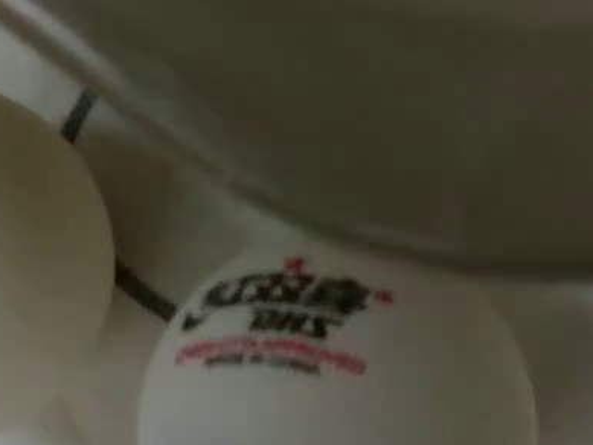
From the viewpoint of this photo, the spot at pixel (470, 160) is three inches away.
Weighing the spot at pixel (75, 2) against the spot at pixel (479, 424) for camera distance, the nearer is the spot at pixel (75, 2).
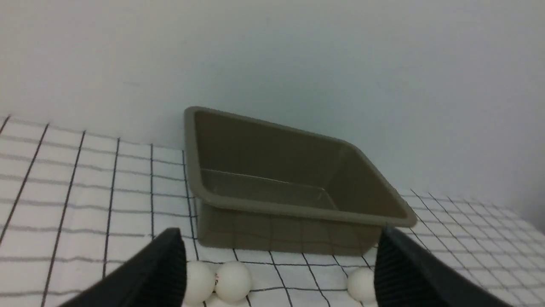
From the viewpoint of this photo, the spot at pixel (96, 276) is fifteen inches away.
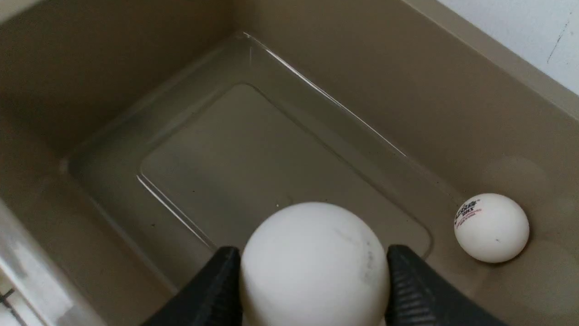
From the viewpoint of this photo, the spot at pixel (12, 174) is eight inches away.
